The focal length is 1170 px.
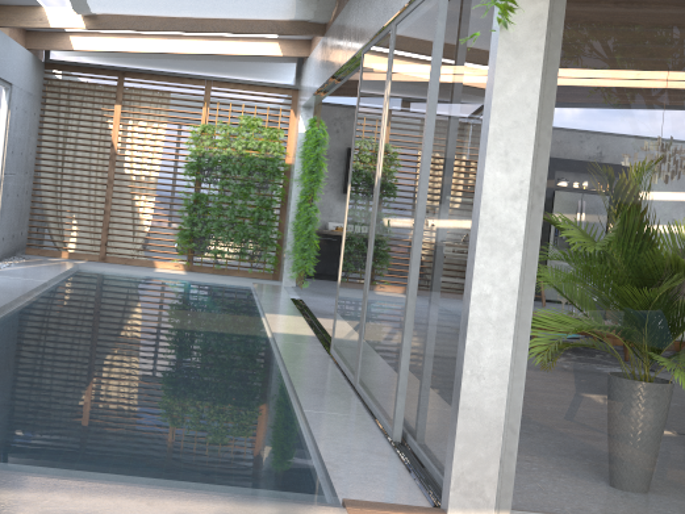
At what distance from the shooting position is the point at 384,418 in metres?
7.29

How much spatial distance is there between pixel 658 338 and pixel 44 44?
1320cm

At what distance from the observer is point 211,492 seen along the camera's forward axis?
5504 millimetres

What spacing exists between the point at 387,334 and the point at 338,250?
40.7 feet

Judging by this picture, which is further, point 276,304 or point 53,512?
point 276,304

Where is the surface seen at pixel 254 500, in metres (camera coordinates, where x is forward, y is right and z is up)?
(5.15, -0.39, -1.06)

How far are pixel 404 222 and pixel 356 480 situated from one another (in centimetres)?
196

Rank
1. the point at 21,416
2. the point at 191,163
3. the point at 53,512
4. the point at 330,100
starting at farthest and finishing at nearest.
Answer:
the point at 330,100 → the point at 191,163 → the point at 21,416 → the point at 53,512

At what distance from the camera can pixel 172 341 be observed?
10555 mm

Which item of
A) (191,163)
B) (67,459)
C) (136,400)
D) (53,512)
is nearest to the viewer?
(53,512)

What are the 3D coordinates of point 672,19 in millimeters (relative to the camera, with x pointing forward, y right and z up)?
(5337, 1467, 1067)

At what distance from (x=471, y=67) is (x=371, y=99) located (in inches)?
132

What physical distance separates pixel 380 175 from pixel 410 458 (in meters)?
2.65

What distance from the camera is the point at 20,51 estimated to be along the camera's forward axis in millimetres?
15863

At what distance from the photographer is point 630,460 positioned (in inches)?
214

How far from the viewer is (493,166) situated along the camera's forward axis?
17.2 feet

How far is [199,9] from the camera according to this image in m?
13.6

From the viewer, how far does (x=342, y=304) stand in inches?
395

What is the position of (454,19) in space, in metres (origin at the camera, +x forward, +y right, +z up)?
(6.77, 0.64, 1.37)

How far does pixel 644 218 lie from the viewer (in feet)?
17.6

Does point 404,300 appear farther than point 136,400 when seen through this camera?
No

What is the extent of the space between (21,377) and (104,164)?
10903 millimetres

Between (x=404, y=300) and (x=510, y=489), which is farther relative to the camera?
(x=404, y=300)
